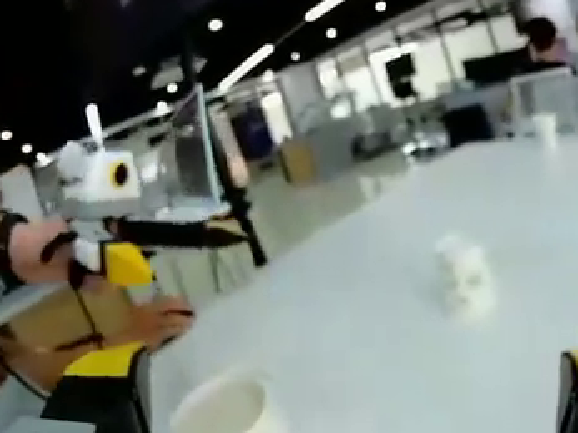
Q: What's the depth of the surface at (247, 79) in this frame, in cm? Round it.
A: In this image, the depth of the surface at (247, 79) is roughly 565 cm.
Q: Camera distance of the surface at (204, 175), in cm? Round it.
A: In this image, the depth of the surface at (204, 175) is roughly 70 cm.
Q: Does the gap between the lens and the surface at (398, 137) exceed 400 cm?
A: Yes
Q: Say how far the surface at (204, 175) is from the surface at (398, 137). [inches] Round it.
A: Measured in 3D, the distance from the surface at (204, 175) to the surface at (398, 137) is 207 in.
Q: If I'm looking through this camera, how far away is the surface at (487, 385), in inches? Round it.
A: The surface at (487, 385) sits 10 in from the camera.
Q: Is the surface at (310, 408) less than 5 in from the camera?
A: No
